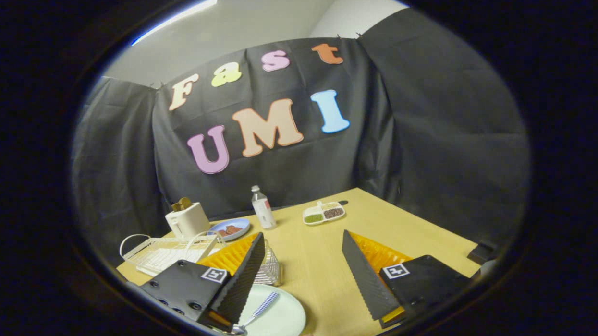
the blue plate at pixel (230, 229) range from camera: 58.4 cm
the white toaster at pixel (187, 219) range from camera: 50.6 cm
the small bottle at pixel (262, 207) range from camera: 55.0 cm
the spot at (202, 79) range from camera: 85.7 cm
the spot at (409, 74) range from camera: 53.7 cm
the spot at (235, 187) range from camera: 96.1 cm
